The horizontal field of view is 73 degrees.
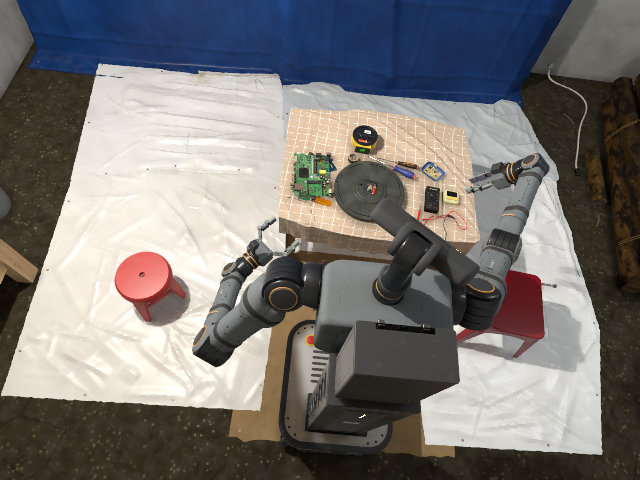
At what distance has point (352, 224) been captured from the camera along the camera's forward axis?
5.544 feet

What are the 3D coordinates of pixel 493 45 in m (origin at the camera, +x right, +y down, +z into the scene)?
(0.995, -1.116, 2.462)

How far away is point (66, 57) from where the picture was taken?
258.0 cm

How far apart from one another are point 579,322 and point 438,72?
159.6 centimetres

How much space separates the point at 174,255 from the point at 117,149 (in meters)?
0.728

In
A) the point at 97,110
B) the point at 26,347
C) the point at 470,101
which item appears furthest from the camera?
the point at 470,101

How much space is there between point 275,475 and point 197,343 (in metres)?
0.893

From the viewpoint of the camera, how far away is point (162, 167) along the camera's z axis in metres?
2.267

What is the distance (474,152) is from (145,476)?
227.2 cm

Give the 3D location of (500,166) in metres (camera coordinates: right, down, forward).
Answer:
(0.586, -0.239, 1.393)

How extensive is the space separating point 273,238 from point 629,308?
1.796 metres

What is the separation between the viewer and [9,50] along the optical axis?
2.425 meters

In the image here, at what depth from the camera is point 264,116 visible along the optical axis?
2.489 metres

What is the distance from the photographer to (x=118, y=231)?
2.078 metres

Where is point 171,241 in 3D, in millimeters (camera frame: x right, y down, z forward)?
(-720, 7, 2081)

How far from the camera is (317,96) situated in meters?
2.593

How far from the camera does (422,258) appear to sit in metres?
0.702

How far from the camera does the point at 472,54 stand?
2514 mm

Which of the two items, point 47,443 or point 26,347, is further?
point 26,347

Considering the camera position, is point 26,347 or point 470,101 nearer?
point 26,347

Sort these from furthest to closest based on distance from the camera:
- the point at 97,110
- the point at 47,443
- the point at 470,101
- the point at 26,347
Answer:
the point at 470,101
the point at 97,110
the point at 26,347
the point at 47,443

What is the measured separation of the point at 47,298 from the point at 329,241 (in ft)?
4.208

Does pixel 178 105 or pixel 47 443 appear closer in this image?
pixel 47 443
